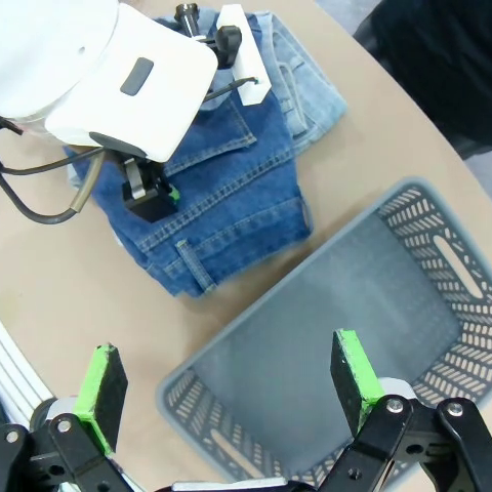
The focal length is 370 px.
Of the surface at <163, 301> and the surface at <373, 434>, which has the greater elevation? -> surface at <373, 434>
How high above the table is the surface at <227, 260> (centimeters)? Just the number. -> 4.7
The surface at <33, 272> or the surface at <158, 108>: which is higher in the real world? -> surface at <158, 108>
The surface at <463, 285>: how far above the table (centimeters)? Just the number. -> 7.0
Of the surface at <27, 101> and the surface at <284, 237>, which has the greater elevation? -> surface at <27, 101>
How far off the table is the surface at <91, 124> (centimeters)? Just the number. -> 25.5
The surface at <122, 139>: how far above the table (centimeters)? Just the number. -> 24.7
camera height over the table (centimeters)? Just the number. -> 41.5
